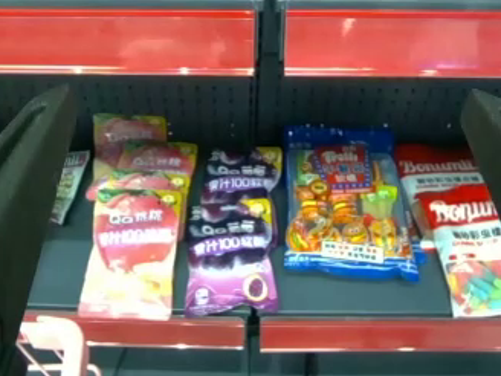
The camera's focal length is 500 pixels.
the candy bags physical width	11.8 cm
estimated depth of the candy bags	62.4 cm
